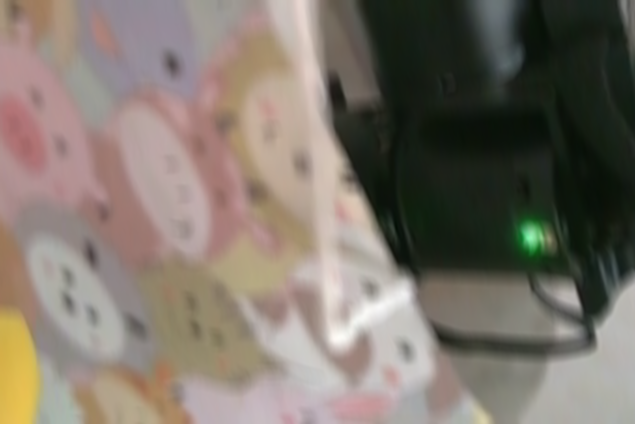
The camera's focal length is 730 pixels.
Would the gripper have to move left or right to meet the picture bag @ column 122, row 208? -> Left.
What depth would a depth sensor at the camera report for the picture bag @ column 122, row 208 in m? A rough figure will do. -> 0.23 meters.
